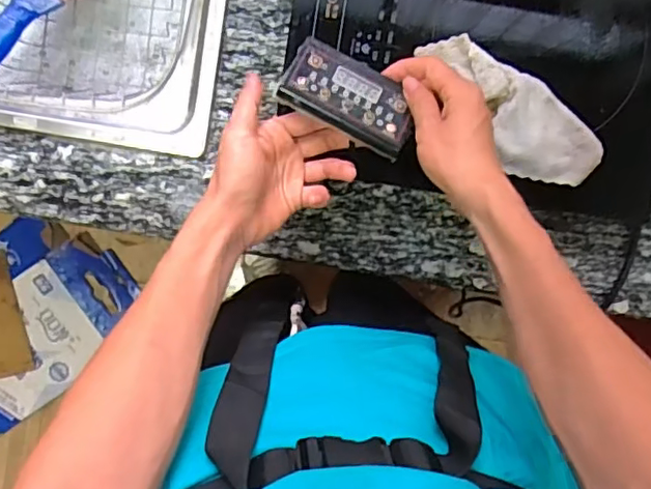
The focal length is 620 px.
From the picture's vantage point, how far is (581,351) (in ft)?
1.189

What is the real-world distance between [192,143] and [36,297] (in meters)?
0.919

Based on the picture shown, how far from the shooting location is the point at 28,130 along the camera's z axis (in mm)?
612

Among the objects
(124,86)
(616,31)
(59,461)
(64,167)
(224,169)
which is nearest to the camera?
(59,461)

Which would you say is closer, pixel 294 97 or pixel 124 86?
pixel 294 97

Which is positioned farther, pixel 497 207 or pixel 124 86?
pixel 124 86

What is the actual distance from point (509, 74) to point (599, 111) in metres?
0.097

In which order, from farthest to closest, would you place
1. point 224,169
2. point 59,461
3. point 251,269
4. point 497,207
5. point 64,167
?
point 251,269 → point 64,167 → point 224,169 → point 497,207 → point 59,461

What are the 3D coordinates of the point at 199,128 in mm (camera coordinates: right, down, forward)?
(-126, -115, 617)

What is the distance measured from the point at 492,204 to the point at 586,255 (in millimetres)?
255

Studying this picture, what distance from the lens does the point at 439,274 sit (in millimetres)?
631

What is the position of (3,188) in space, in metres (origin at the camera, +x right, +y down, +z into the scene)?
(-0.321, -0.056, 0.618)

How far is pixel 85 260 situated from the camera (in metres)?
1.364

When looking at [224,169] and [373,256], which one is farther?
[373,256]

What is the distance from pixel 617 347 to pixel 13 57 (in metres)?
0.696

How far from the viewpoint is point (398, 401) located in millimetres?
437

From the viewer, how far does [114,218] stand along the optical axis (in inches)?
24.56

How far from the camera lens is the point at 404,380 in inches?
18.33

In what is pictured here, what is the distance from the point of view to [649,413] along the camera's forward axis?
32.9 centimetres

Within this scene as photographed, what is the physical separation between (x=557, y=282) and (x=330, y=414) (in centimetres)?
17.1

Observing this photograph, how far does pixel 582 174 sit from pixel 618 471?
29.8cm

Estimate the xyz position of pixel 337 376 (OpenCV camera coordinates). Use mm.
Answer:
(9, 98, 460)

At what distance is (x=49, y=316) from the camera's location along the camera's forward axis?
4.497 ft
